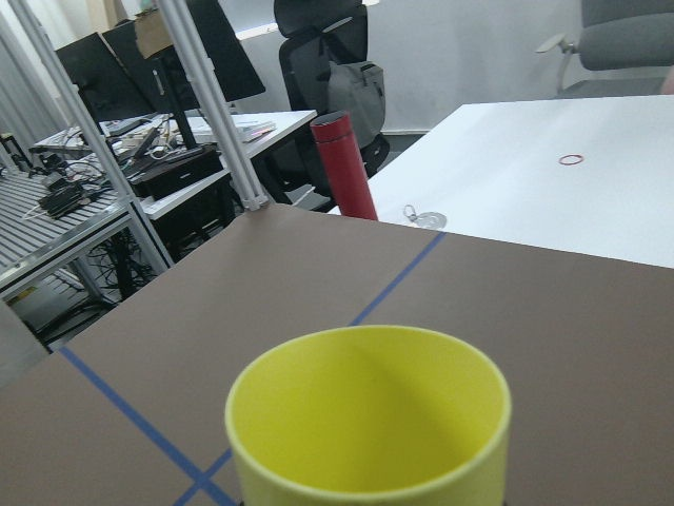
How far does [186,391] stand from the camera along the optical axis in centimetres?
54.8

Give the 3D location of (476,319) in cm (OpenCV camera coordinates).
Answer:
(13.9, 6.4, 48.6)

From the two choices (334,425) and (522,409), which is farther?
(522,409)

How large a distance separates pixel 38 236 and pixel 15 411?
76.3 centimetres

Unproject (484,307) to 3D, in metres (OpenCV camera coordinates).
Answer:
(0.150, 0.053, 0.496)

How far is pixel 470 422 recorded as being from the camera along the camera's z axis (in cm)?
14.0

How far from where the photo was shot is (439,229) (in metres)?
0.800

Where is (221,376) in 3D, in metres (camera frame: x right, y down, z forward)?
(-0.130, 0.137, 0.550)

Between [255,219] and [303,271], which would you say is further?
[255,219]

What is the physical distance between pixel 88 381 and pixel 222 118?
0.462 m

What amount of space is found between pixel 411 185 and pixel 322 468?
853 mm

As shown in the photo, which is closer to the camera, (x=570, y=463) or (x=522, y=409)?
(x=570, y=463)

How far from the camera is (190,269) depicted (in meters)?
0.802

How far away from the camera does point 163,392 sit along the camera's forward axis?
562 millimetres

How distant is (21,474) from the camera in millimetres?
528

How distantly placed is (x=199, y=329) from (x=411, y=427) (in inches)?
20.86

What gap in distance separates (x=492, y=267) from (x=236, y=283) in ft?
1.184

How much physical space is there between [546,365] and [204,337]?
1.328ft

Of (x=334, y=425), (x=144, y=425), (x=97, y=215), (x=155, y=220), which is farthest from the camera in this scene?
(x=155, y=220)

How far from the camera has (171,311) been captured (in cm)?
70.9

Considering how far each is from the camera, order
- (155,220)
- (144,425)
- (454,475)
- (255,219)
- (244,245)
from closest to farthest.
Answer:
(454,475)
(144,425)
(244,245)
(255,219)
(155,220)

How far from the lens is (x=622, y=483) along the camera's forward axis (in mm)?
319

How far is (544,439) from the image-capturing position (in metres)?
0.362
